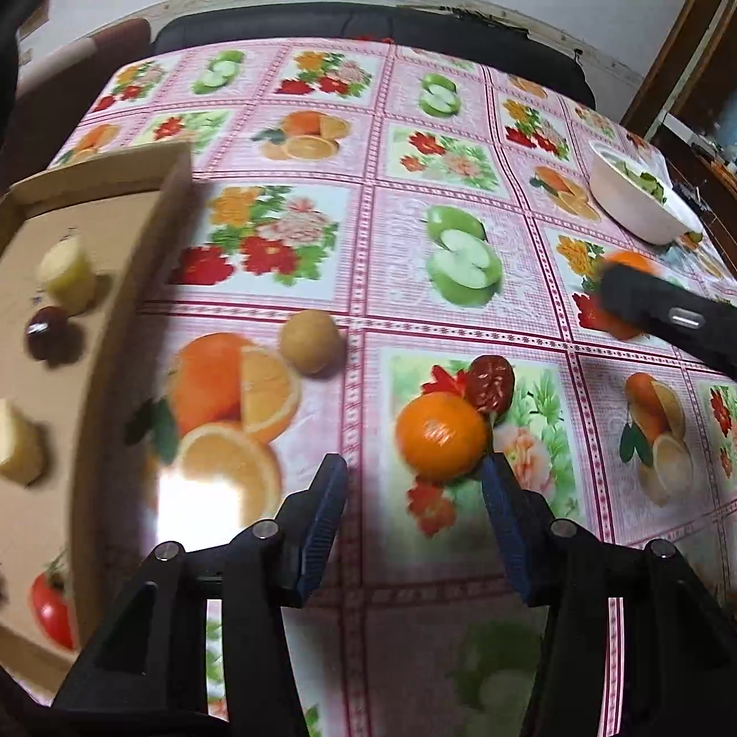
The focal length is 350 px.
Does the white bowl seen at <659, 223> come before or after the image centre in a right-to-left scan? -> before
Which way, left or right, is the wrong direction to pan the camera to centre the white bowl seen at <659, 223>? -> left
